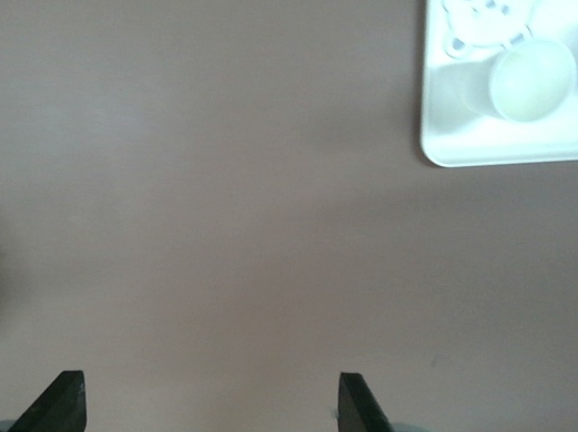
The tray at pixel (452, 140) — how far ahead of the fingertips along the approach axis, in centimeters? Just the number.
33.7
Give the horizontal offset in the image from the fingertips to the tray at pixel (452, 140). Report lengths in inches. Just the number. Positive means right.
10.0
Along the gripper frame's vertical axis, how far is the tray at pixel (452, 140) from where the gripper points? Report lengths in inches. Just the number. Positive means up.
5.5
